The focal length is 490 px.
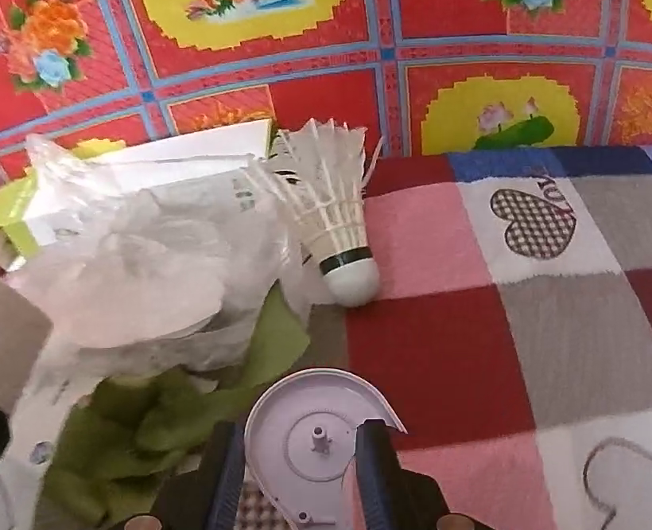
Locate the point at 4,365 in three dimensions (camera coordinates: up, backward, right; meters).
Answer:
(-0.030, -0.128, -0.101)

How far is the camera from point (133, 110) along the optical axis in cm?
28.3

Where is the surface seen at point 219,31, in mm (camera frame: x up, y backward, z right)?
(133, -252, -58)

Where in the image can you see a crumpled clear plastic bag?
(152, 269)

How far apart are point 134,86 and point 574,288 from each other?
270 millimetres

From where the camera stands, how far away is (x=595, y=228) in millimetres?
239

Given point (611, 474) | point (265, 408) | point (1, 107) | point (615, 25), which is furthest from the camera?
point (1, 107)

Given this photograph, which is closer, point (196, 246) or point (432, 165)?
point (196, 246)

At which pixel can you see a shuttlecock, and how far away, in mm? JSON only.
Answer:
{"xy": [339, 221], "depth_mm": 220}

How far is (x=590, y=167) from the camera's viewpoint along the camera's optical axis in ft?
0.90

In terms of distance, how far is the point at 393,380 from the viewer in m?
0.20

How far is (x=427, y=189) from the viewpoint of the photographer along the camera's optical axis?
27.9 centimetres

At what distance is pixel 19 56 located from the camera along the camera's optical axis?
24.4cm

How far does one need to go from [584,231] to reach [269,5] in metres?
0.21

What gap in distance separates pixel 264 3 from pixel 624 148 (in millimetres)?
247

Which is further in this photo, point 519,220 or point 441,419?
point 519,220

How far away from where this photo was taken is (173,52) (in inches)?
10.17

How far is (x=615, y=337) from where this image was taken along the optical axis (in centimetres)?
19.1

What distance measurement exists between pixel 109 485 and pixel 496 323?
0.17 m
